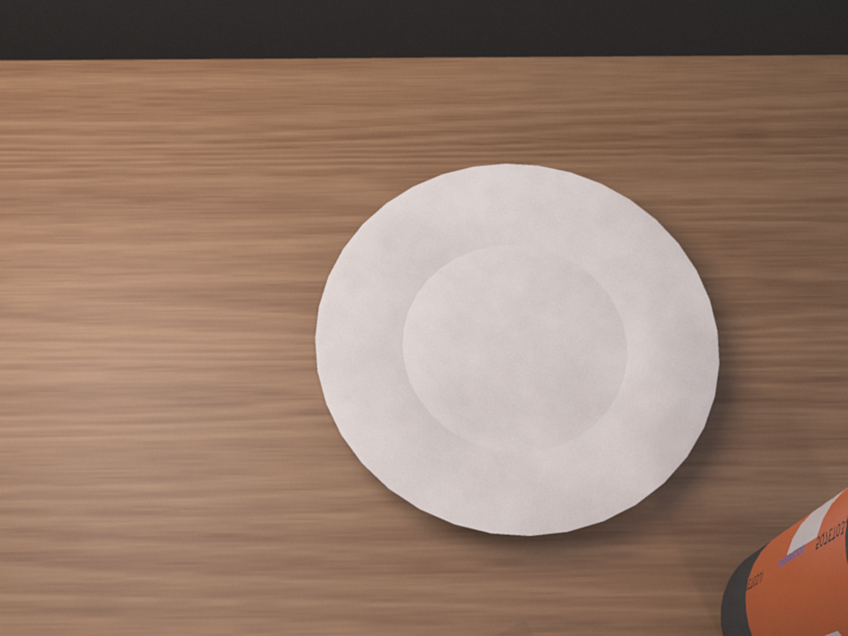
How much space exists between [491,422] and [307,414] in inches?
3.54

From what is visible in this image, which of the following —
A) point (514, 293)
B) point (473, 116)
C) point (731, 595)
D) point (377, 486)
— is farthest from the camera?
point (473, 116)

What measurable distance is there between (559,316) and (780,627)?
0.619 ft

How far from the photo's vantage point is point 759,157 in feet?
1.87

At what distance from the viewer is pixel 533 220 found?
1.778 feet

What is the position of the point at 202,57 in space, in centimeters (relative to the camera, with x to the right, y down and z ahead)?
(-15.4, -18.1, 72.0)

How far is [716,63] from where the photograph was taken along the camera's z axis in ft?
1.96

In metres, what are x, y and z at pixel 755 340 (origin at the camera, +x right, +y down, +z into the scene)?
(0.168, 0.011, 0.524)

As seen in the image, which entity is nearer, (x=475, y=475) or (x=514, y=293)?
(x=475, y=475)

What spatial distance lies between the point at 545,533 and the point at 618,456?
0.171 ft

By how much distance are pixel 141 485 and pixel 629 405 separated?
0.24 metres

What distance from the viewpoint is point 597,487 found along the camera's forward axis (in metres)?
0.48

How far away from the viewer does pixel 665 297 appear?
1.709ft

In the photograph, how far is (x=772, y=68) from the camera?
595 mm

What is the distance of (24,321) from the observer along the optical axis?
1.728 ft

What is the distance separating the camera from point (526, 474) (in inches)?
19.12

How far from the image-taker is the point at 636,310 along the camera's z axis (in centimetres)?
52.3

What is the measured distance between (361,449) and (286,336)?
7.7 cm

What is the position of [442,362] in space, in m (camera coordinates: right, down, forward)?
(0.009, 0.022, 0.514)

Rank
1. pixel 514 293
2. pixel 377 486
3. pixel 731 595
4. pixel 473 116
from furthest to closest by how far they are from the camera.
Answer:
1. pixel 473 116
2. pixel 514 293
3. pixel 377 486
4. pixel 731 595

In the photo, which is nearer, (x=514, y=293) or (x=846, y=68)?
(x=514, y=293)

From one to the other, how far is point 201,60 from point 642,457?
333 mm
